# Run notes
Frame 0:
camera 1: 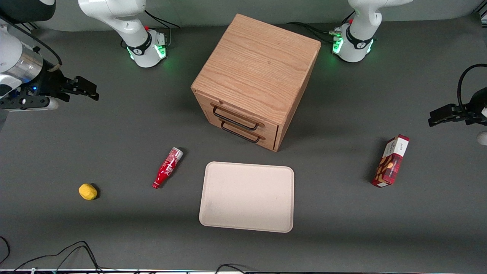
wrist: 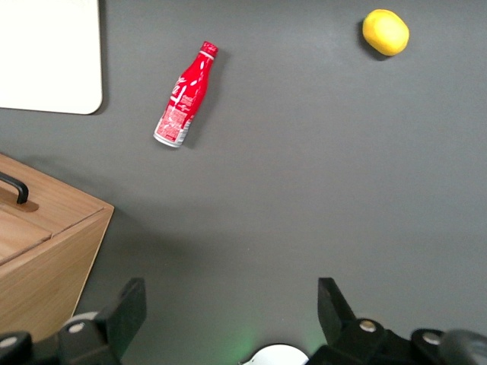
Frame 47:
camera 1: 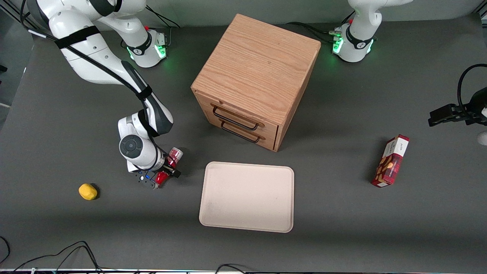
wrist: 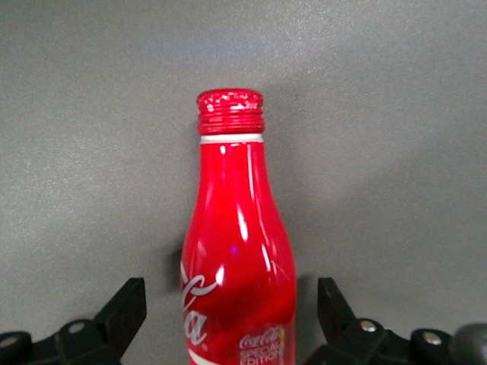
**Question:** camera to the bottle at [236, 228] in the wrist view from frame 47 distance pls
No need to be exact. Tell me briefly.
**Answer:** 12 centimeters or so.

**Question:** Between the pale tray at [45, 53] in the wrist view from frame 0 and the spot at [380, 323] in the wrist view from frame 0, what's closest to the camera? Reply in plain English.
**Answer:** The pale tray at [45, 53] in the wrist view from frame 0.

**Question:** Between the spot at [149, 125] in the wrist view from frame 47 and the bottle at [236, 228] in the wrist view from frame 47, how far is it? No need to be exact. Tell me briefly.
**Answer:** Just about 7 centimeters.

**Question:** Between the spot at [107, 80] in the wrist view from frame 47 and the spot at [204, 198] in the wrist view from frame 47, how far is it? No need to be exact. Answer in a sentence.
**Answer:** They're about 8 centimeters apart.

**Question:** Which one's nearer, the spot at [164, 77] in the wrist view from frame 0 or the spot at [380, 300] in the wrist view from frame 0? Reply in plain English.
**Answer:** Going with the spot at [164, 77] in the wrist view from frame 0.

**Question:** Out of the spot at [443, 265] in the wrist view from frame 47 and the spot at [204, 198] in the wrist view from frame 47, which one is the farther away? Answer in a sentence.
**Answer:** The farther one is the spot at [443, 265] in the wrist view from frame 47.

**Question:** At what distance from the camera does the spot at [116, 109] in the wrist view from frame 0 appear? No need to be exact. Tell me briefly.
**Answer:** Roughly 55 centimeters.

